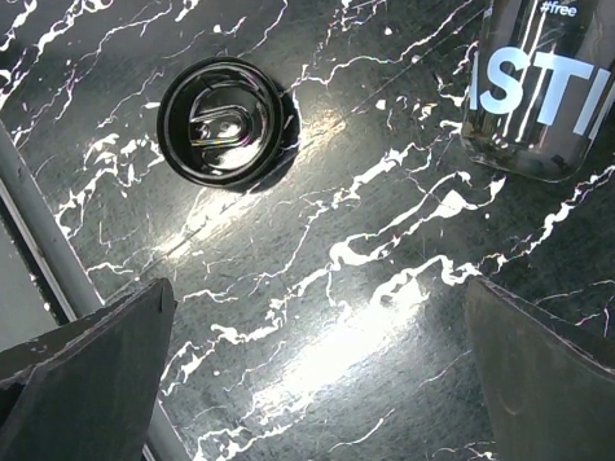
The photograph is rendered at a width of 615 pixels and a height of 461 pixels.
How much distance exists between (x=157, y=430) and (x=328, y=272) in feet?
0.581

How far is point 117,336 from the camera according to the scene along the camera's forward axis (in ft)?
0.362

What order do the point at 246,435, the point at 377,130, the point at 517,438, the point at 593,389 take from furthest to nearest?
1. the point at 246,435
2. the point at 377,130
3. the point at 517,438
4. the point at 593,389

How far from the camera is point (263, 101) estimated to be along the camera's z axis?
0.347 metres

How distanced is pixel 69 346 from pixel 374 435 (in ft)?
0.898

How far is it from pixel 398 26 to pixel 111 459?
1.000 feet

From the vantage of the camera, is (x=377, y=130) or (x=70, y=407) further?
(x=377, y=130)

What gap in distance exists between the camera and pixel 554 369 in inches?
3.57

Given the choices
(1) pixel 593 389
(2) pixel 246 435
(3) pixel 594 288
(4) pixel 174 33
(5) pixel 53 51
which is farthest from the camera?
(5) pixel 53 51

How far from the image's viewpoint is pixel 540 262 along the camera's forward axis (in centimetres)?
30.1

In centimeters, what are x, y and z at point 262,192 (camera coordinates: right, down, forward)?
(-3.1, -2.7, 35.7)

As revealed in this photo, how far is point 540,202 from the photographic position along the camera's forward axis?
0.989ft

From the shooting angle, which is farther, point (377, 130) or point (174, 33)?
point (174, 33)

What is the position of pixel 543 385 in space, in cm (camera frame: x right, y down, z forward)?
(4.5, 3.0, 9.6)

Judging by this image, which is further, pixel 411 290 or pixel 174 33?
pixel 174 33

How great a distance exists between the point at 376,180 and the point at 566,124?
0.406 feet

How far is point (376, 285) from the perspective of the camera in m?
0.331

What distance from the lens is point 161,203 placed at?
38.1 centimetres

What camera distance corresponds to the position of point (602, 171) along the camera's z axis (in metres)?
0.291

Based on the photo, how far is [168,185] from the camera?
1.245 ft

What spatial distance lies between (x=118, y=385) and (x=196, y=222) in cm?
26.7

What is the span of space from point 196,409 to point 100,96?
0.251 metres

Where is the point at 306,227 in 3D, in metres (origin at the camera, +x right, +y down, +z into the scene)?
(-0.001, -0.002, 0.346)
